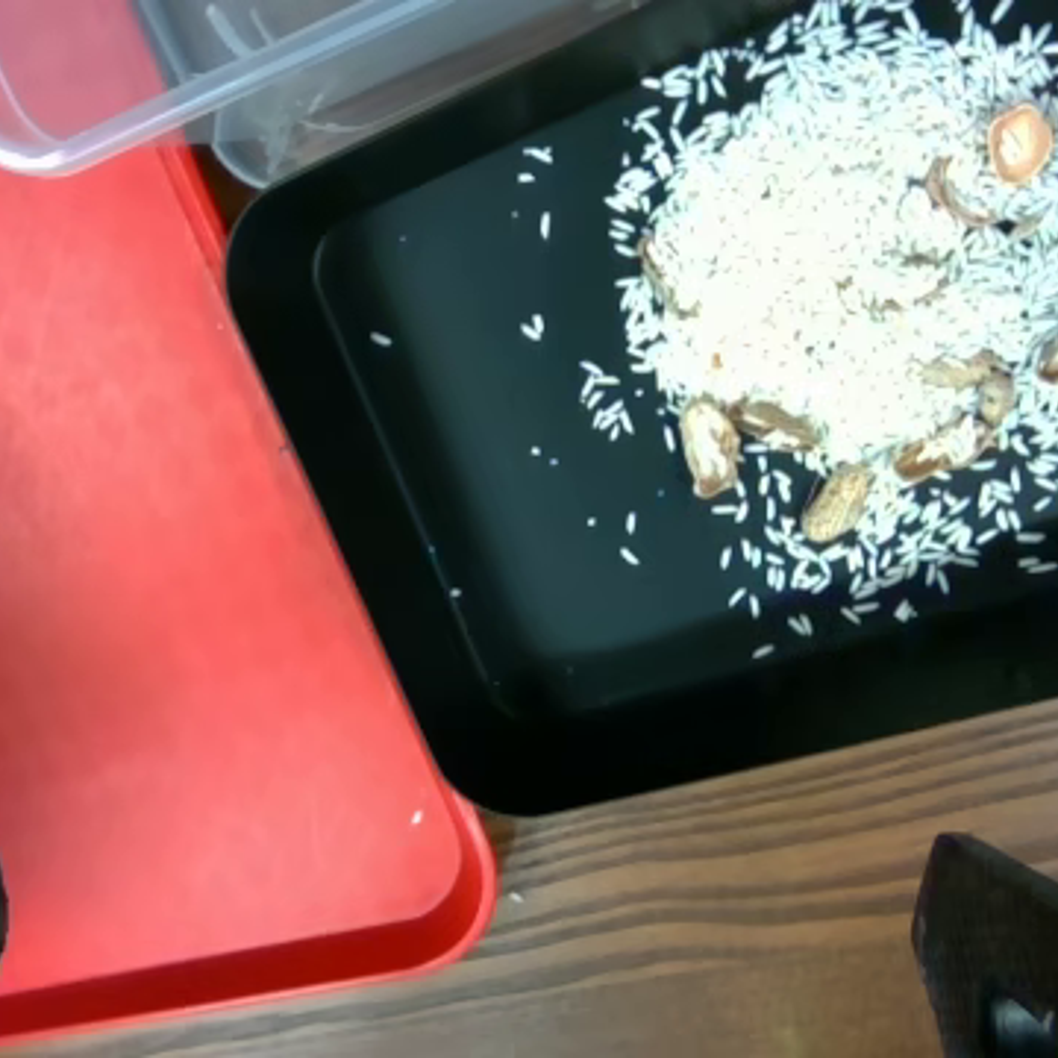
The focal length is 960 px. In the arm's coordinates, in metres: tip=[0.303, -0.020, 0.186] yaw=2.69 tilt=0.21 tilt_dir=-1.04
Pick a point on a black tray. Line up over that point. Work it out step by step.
Black tray: at (589, 689)
Where the gripper would land: (581, 448)
Error right in the image ≈ 0.005 m
Error up in the image ≈ -0.077 m
Image right, in the arm's axes = (cos(yaw), sin(yaw)) = (cos(2.69), sin(2.69)) = (-0.900, 0.436)
Image up, in the arm's axes = (-sin(yaw), cos(yaw)) = (-0.436, -0.900)
Move = error right × image right + error up × image up = 0.005 × (-0.900, 0.436) + (-0.077) × (-0.436, -0.900) = (0.029, 0.071) m
New position = tip + move = (0.303, -0.020) + (0.029, 0.071) = (0.332, 0.051) m
Distance to move = √(0.029² + 0.071²) = 0.077 m
Lined up before moving (within 0.02 m)? 0.077 ≥ 0.02, so no
